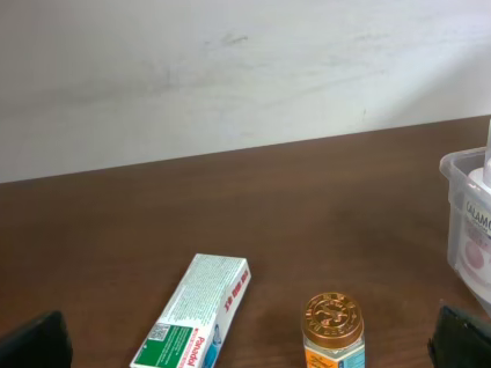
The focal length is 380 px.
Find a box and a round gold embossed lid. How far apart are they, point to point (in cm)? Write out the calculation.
Box: at (173, 363), depth ~ 25.7 cm
Round gold embossed lid: at (331, 319), depth ~ 23.9 cm
Offset in the image plane ~ 11.1 cm
Depth offset = 25.7 - 23.9 = 1.8 cm
Total distance = sqrt(offset in the image plane**2 + depth offset**2) = sqrt(11.1**2 + 1.8**2) = 11.2 cm
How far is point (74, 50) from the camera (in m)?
0.565
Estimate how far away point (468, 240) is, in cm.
28.7
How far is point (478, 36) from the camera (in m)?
0.543
